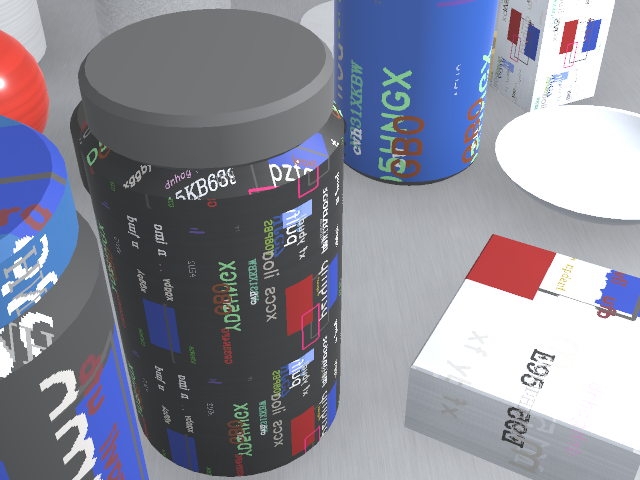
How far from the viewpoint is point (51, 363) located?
0.136 m

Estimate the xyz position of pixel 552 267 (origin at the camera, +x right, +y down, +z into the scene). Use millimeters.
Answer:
(85, 10, 303)

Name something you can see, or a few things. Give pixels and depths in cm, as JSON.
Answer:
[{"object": "jar", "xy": [221, 230], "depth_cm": 20.2}]

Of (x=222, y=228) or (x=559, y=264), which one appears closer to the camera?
(x=222, y=228)

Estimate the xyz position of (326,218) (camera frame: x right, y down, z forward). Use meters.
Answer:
(0.002, -0.006, 0.221)

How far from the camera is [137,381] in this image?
254mm

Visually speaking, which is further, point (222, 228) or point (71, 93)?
point (71, 93)

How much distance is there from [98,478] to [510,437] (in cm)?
14.5

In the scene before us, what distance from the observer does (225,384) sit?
0.772ft

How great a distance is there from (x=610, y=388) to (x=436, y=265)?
0.361 feet

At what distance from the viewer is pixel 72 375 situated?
142 mm

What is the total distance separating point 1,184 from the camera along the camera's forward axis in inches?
5.34

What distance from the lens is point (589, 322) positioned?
0.920 feet

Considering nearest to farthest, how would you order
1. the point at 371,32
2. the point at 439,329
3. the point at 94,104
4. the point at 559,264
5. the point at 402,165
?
the point at 94,104
the point at 439,329
the point at 559,264
the point at 371,32
the point at 402,165

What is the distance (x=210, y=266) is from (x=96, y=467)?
0.211 feet

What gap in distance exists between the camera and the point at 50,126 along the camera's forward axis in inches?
17.58

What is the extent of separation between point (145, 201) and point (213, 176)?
0.70 inches

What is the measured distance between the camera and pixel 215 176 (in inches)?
7.74
